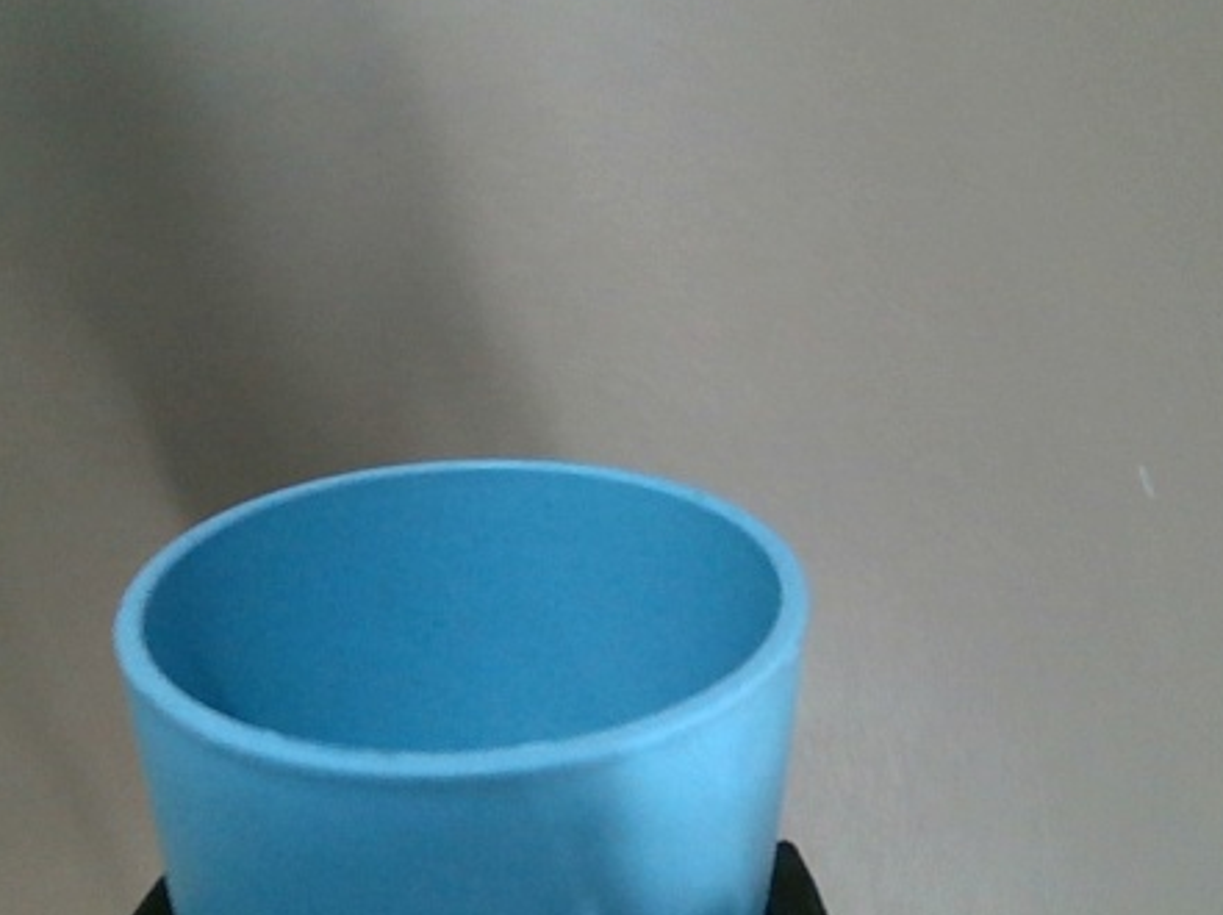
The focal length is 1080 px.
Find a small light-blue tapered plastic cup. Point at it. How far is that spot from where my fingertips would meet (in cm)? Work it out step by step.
Where the fingertips would meet: pixel (490, 883), depth ≈ 16.4 cm
Small light-blue tapered plastic cup: pixel (464, 708), depth ≈ 17.9 cm
Ahead = object depth - fingertip depth = 17.9 - 16.4 = 1.5 cm
Right of the fingertips ≈ -0.5 cm
Down from the fingertips ≈ -2.4 cm
Total distance = sqrt(ahead^2 + right^2 + down^2) = sqrt(1.5^2 + (-0.5)^2 + (-2.4)^2) = 2.9 cm
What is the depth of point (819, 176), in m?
0.274
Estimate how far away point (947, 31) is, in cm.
27.1
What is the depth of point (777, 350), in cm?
27.8
